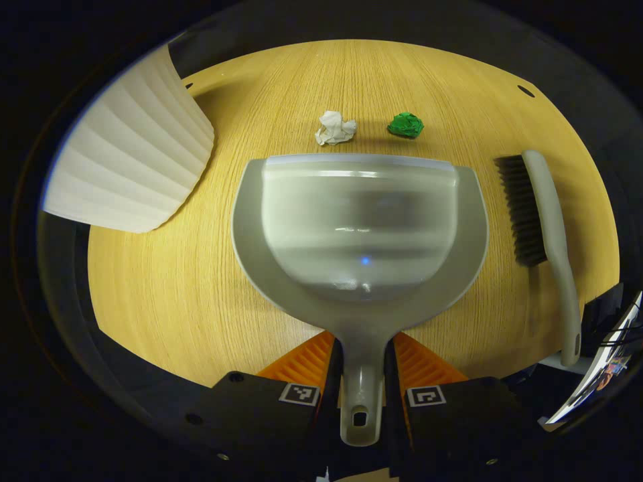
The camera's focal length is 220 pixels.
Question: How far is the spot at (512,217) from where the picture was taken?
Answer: 17.5 cm.

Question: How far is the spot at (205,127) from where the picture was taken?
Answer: 19.6 cm.

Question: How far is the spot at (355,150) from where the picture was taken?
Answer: 20.7 cm.

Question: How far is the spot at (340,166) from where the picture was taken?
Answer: 16.1 cm.

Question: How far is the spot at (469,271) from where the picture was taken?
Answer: 12.2 cm.

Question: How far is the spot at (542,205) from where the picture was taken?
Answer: 11.5 cm.

